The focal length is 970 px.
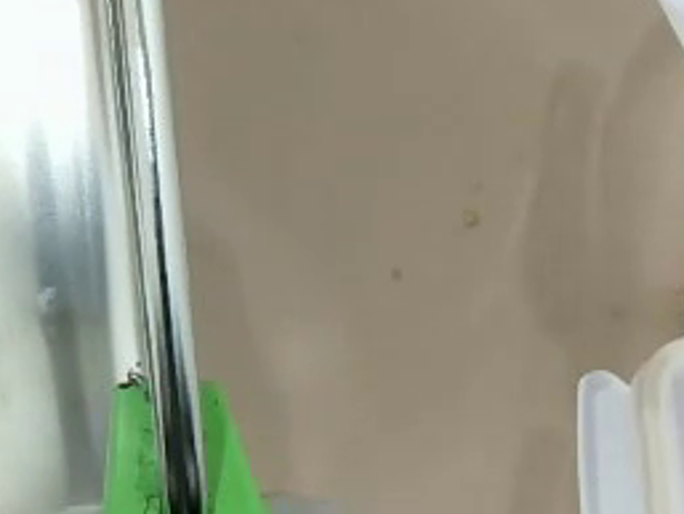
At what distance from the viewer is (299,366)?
285 mm

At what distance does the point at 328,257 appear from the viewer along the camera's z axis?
274mm

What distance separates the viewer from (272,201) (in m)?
0.27

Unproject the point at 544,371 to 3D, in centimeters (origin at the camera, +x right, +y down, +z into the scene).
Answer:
(6.1, 3.4, 28.5)

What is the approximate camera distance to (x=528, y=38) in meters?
0.25

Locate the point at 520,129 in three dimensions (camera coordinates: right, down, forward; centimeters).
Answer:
(4.9, -3.5, 26.1)

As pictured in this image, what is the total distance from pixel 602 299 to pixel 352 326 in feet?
0.24

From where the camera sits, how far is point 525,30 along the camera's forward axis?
25.3 centimetres

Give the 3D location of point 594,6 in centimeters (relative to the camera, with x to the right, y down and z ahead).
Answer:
(6.9, -6.7, 25.0)

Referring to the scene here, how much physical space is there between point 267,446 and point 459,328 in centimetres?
6.9

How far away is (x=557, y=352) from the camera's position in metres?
0.28

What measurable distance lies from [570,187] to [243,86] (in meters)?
0.10

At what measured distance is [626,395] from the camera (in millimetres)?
235

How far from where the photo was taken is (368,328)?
0.923 feet

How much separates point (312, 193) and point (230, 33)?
0.163 feet

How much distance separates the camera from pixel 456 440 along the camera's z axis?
293 mm
